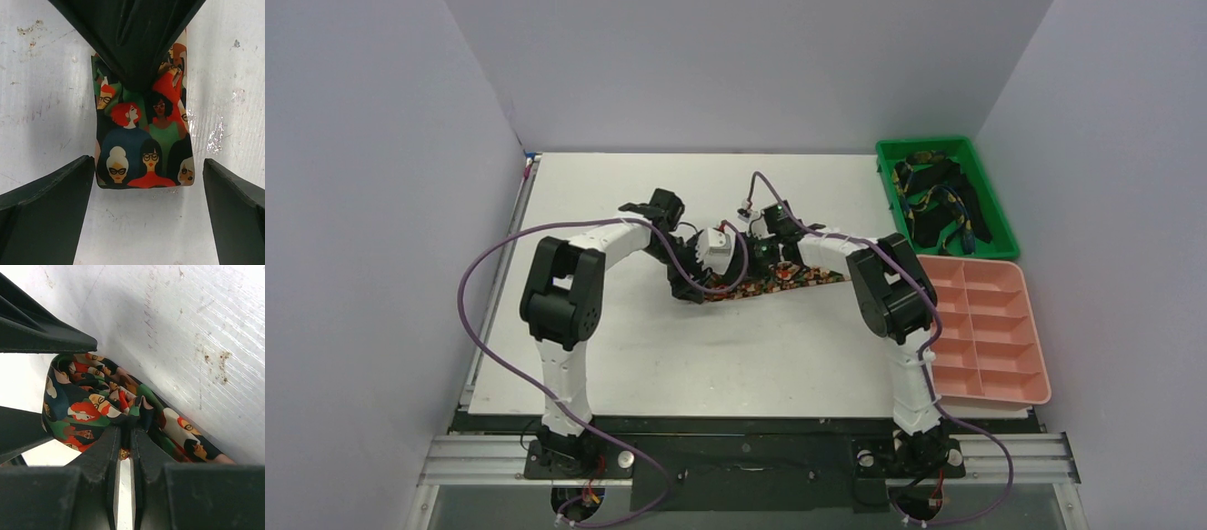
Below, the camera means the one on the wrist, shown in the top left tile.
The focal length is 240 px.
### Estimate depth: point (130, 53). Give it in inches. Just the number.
4.1

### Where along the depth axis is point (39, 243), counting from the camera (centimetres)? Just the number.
8.5

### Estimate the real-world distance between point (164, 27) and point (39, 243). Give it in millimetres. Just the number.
93

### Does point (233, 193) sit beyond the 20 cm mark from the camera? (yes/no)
no

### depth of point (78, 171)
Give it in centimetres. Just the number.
12.3

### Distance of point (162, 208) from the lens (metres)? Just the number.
0.171

